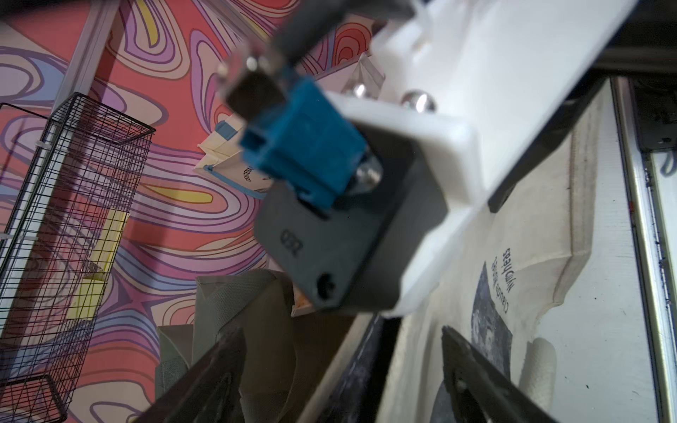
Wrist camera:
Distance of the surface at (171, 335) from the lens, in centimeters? 34.7 cm
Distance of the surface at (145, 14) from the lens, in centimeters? 50.7 cm
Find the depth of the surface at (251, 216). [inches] 27.6 in
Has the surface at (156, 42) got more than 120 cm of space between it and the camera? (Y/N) N
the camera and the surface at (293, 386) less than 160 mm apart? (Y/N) N
